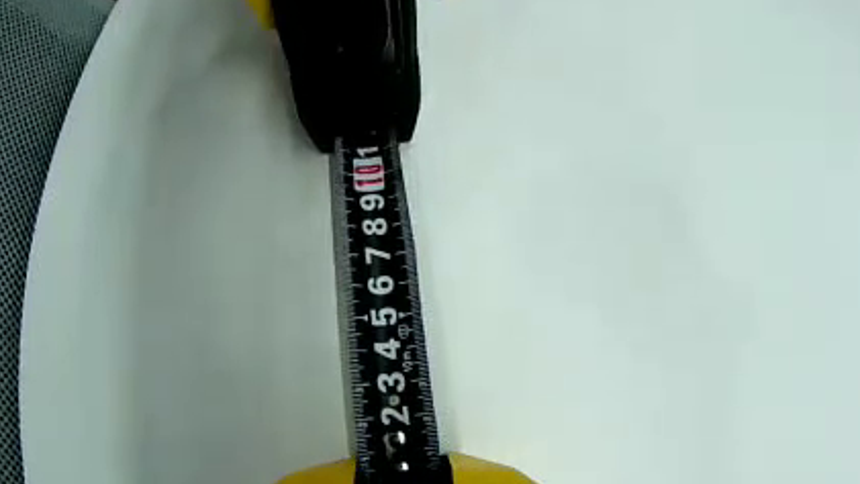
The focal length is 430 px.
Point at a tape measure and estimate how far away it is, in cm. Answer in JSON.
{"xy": [385, 350], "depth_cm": 12.7}
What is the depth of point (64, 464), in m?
0.12
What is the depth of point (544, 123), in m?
0.16
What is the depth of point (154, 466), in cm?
12.5
